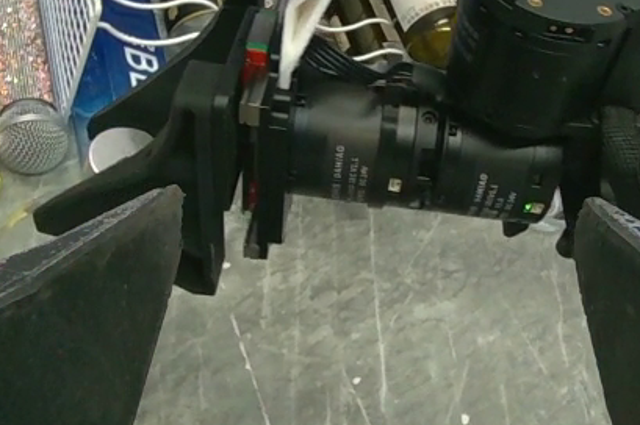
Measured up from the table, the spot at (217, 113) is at 331 millimetres.
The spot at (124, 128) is 231 millimetres above the table.
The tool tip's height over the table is 386 millimetres.
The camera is 494 millimetres above the table.
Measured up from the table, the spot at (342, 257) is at 0 millimetres.
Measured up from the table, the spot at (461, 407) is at 0 millimetres.
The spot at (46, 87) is 41 millimetres above the table.
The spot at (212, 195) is 299 millimetres above the table.
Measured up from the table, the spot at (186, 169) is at 302 millimetres.
